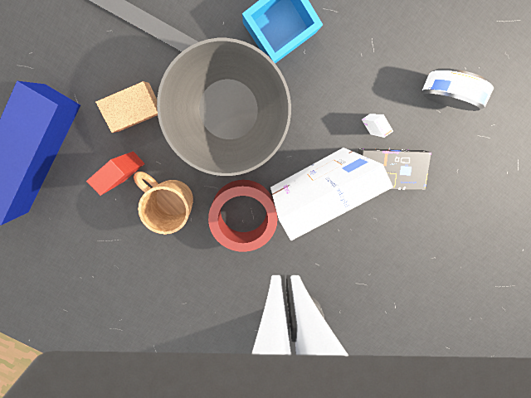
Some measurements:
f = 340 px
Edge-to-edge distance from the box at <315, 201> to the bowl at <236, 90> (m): 0.05
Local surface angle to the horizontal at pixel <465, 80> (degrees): 22
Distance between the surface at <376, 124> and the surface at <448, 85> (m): 0.10
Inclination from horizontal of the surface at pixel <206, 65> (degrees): 54
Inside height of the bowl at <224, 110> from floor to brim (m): 0.08
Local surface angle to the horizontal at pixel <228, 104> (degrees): 0
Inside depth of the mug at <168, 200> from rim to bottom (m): 0.06
